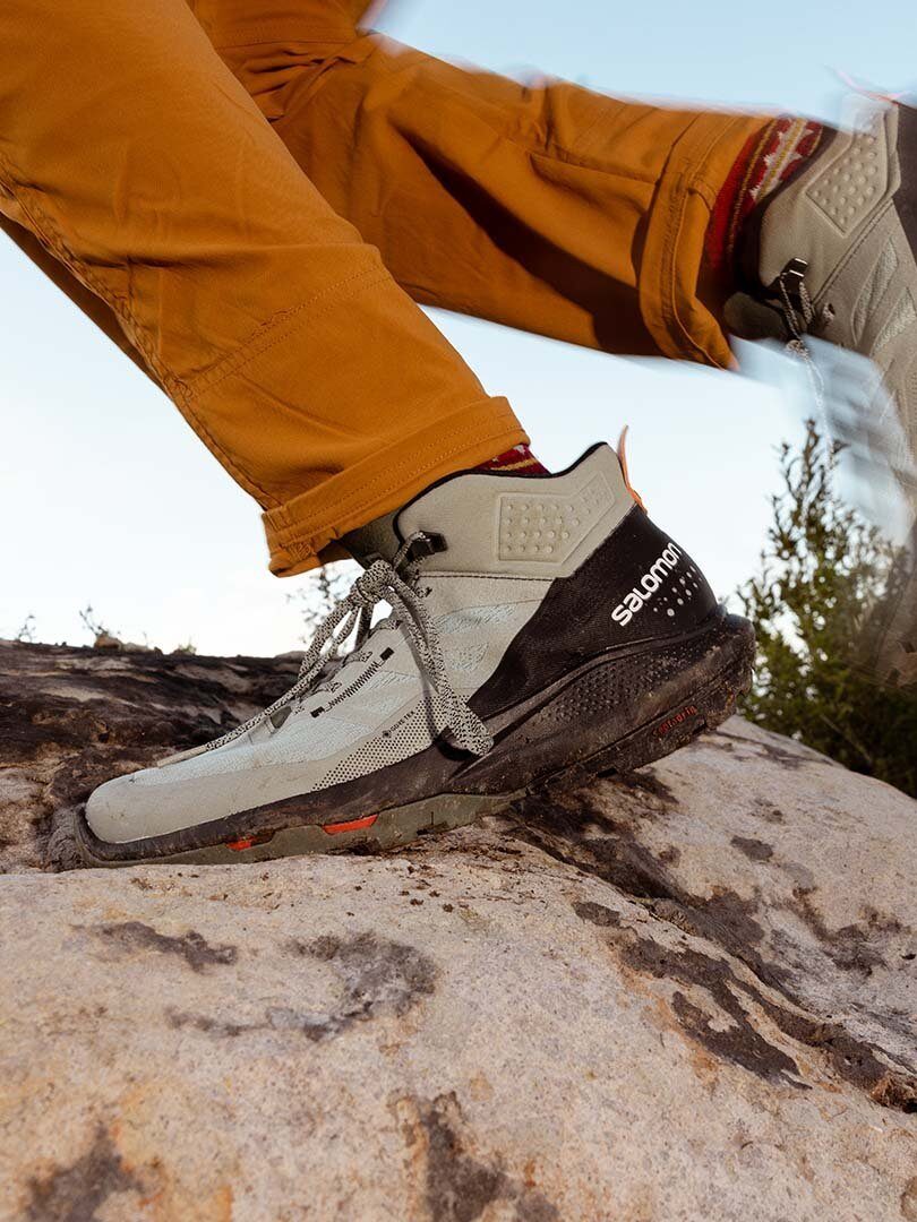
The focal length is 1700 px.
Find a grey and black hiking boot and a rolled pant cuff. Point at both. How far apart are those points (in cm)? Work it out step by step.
Grey and black hiking boot: pixel (456, 680), depth ≈ 71.5 cm
Rolled pant cuff: pixel (384, 484), depth ≈ 69.1 cm
Difference in the image plane ≈ 8.6 cm
Depth difference = 71.5 − 69.1 = 2.4 cm
Total distance = √(difference in the image plane² + depth difference²) = √(8.6² + 2.4²) = 8.9 cm
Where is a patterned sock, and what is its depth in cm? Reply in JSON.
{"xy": [755, 183], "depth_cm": 74.0}
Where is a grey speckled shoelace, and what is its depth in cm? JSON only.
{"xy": [360, 620], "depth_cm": 76.4}
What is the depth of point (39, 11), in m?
0.67
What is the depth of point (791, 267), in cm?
74.9
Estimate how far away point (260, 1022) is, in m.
0.56
